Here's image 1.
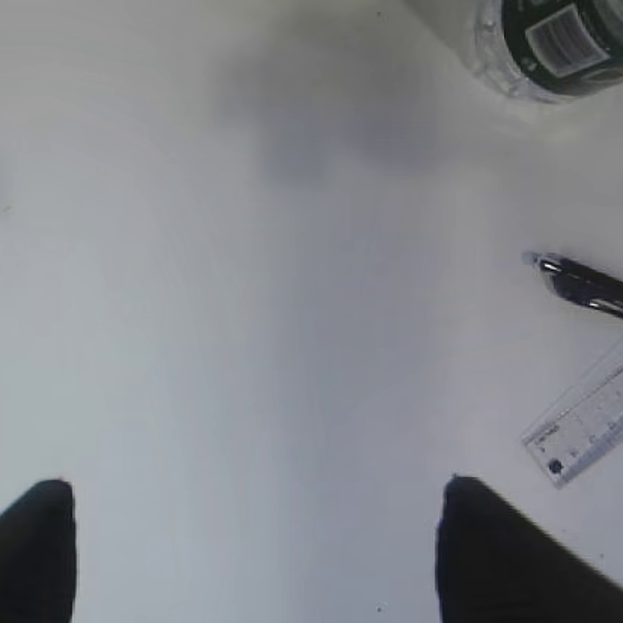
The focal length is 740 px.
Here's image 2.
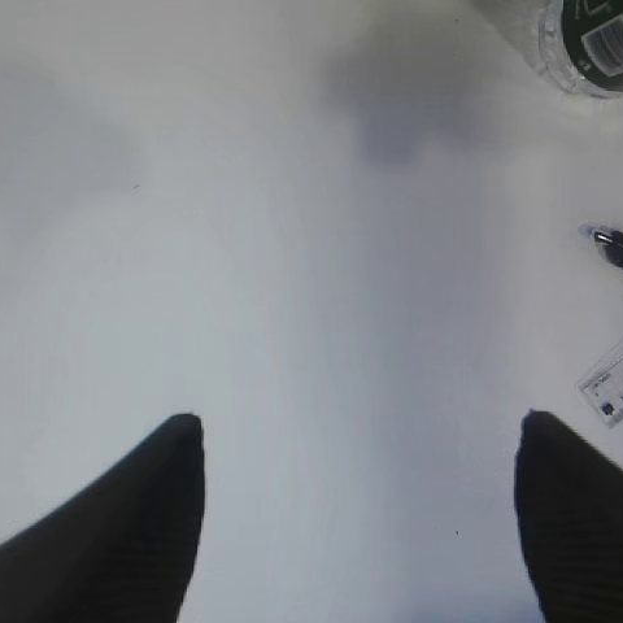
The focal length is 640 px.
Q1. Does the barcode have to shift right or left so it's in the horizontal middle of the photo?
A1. left

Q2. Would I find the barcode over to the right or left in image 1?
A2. right

